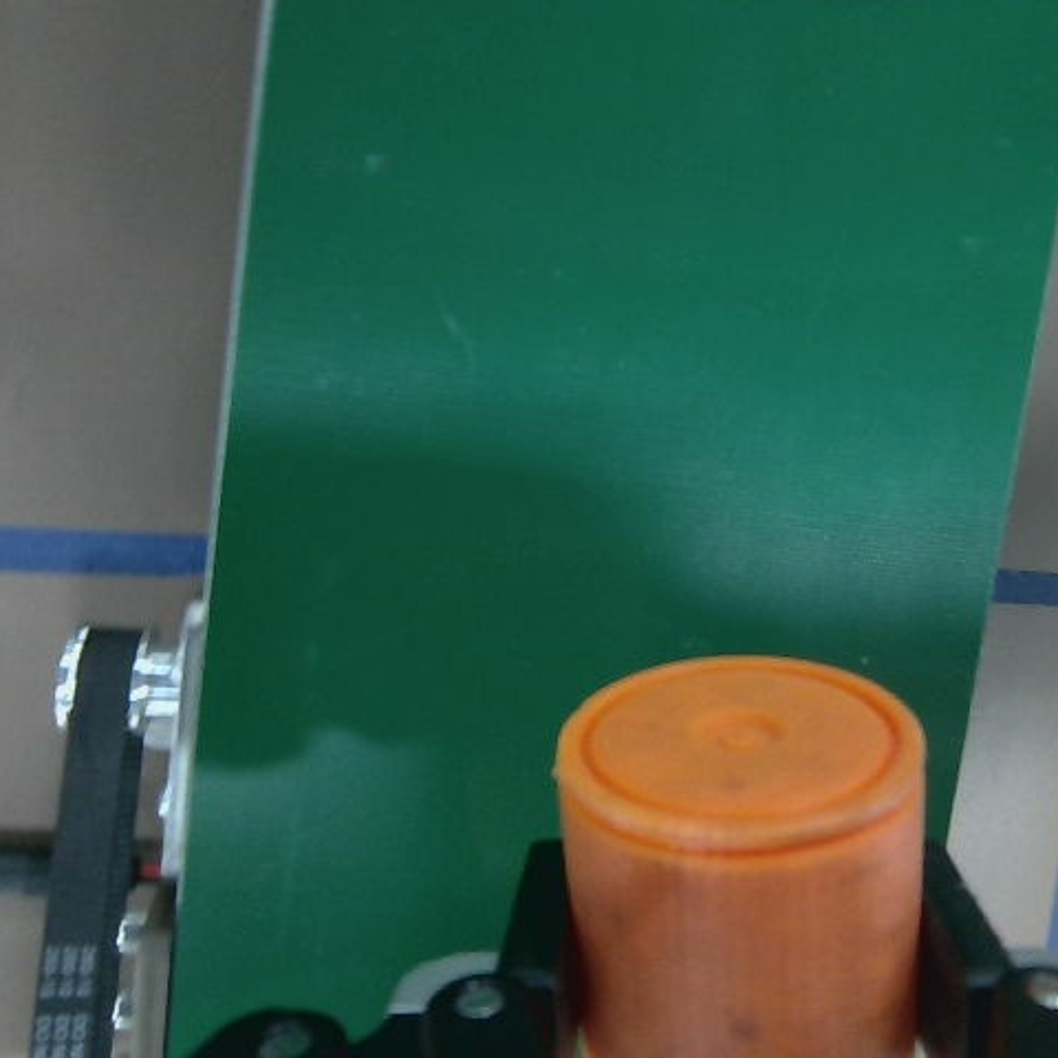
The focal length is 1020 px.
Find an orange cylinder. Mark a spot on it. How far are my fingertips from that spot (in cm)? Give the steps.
Where the fingertips would meet: at (733, 899), depth ≈ 16.0 cm
Orange cylinder: at (743, 792), depth ≈ 11.7 cm
Ahead = object depth − fingertip depth = 11.7 − 16.0 = -4.3 cm
Right of the fingertips ≈ -0.2 cm
Down from the fingertips ≈ -2.8 cm
Distance = √(ahead² + right² + down²) = √((-4.3)² + (-0.2)² + (-2.8)²) = 5.1 cm
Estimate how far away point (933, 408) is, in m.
0.200
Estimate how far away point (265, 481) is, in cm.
16.9
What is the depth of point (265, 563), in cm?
17.1
